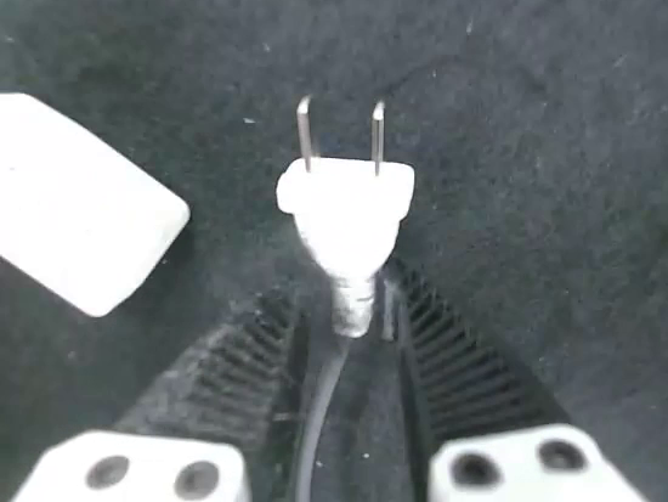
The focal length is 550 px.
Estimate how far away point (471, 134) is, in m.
0.13
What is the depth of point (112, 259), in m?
0.12
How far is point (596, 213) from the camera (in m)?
0.14
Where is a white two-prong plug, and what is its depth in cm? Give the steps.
Pixel: (349, 204)
Edge pixels: (277, 196), (397, 229)
Size in the image = √((397 − 277)² + (229 − 196)²) = 124 px
Real size ≈ 2.3 cm
Distance = focal length × real size / size in the image = 550 × 2.3 / 124 = 10.2 cm
